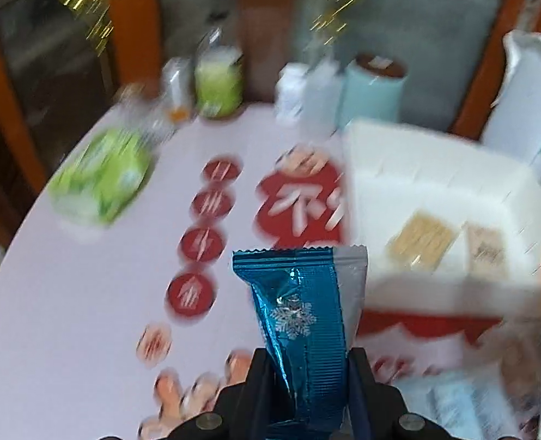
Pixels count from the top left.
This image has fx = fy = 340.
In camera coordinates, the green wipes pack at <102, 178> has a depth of 41.7 centimetres.
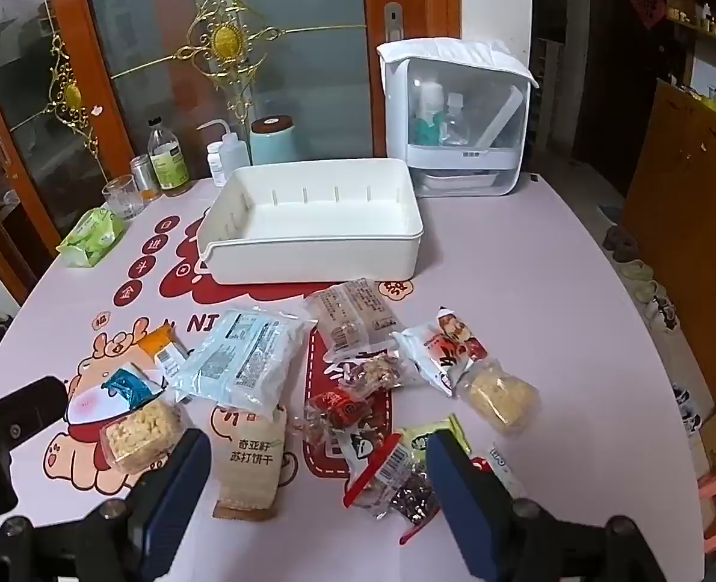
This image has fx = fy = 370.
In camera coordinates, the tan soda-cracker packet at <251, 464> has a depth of 32.3 centimetres.
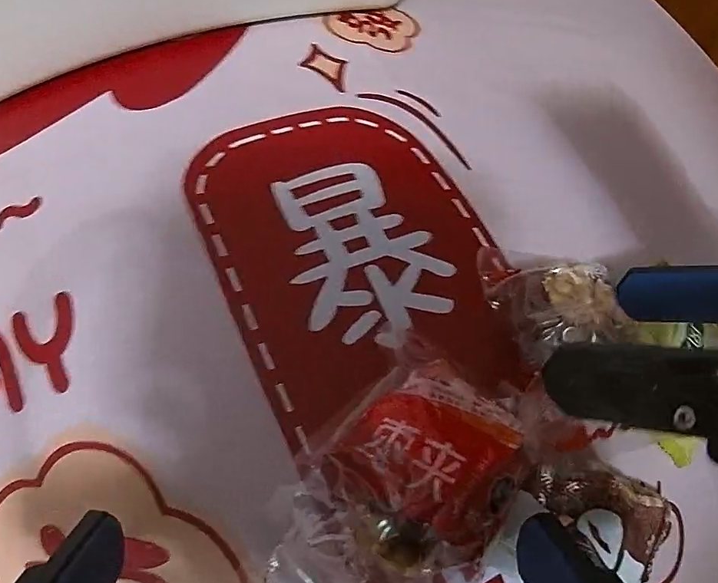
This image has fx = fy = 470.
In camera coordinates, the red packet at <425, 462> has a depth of 10.0 centimetres.
